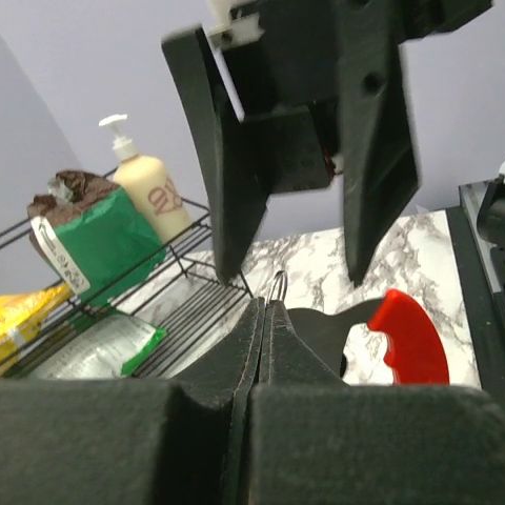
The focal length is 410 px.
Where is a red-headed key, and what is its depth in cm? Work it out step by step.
Pixel: (415, 357)
Opposite edges: (387, 351), (435, 329)
Apparent size = √((435 − 387)² + (351 − 329)²) = 53 px
Real size ≈ 2.2 cm
Distance = focal length × real size / apparent size = 410 × 2.2 / 53 = 17.0 cm
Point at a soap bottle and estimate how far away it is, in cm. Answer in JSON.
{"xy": [141, 174], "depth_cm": 56.1}
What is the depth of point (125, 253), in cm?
52.0
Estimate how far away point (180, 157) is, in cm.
82.2
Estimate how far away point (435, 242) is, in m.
0.653
